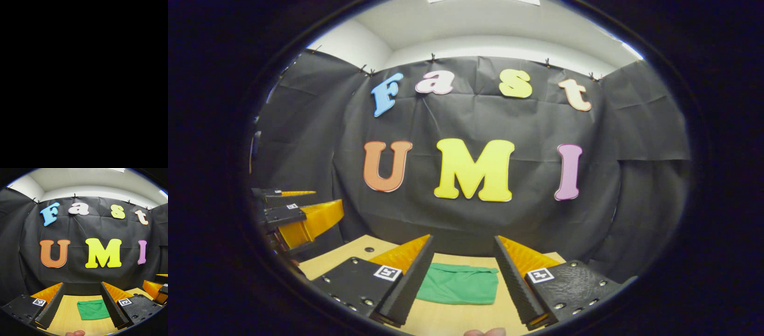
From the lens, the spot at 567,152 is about 0.625 m away.
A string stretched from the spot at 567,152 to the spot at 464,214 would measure 0.613 m.
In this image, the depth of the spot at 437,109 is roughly 0.711 m.
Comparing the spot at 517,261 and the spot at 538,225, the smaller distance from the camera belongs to the spot at 517,261.
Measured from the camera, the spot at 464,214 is 0.649 m away.
